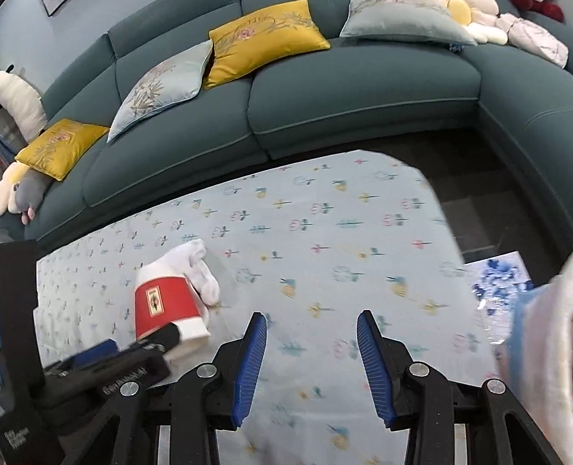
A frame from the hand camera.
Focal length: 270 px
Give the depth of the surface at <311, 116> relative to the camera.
~66.0 centimeters
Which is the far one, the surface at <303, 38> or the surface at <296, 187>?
the surface at <303, 38>
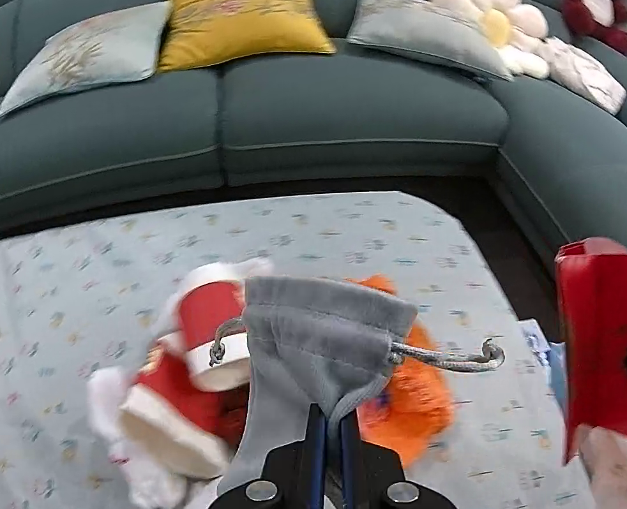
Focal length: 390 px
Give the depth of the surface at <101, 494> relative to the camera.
~21.9 centimeters
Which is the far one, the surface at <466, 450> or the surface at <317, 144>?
the surface at <317, 144>
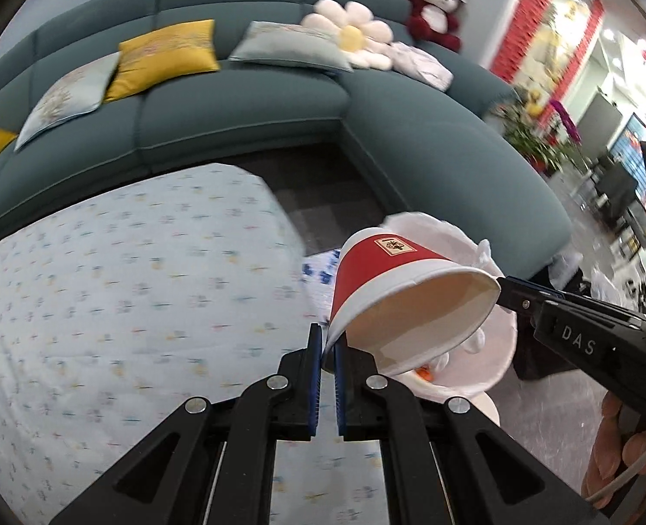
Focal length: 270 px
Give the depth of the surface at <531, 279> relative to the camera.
~75.4 centimeters
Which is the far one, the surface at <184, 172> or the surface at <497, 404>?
the surface at <497, 404>
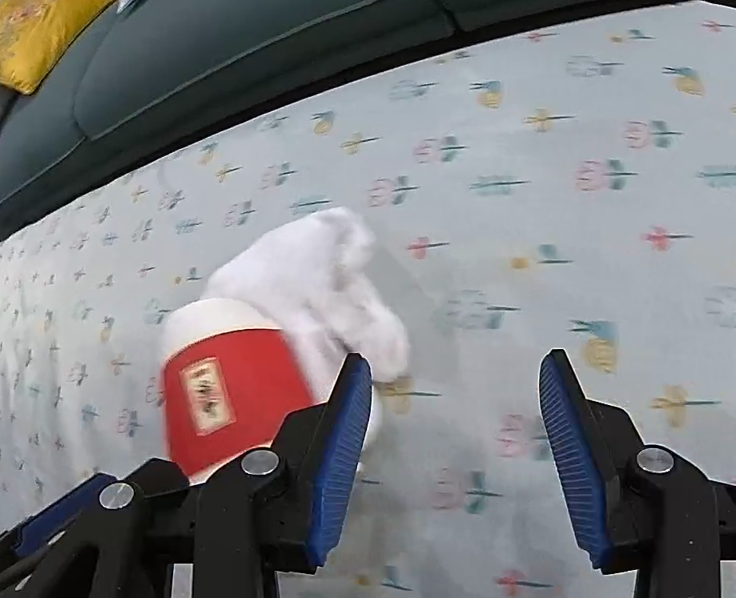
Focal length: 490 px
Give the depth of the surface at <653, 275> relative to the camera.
~15.7 centimeters
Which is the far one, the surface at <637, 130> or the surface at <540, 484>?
the surface at <637, 130>
